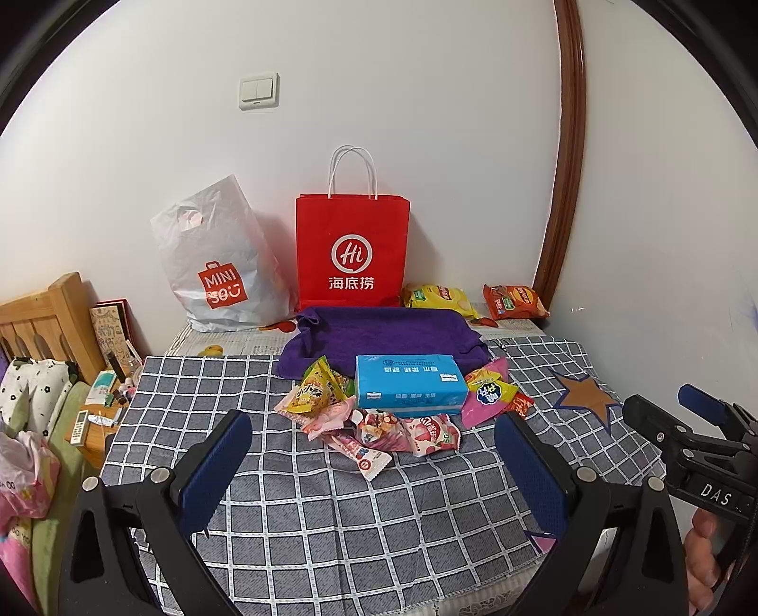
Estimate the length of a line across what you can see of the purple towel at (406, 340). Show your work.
Real size ≈ 35.4 cm
Opposite edges: (285, 344), (480, 338)
Size in the image = √((480 - 285)² + (344 - 338)²) = 195 px
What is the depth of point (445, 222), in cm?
67.4
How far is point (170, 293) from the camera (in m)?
0.655
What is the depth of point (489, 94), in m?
0.493
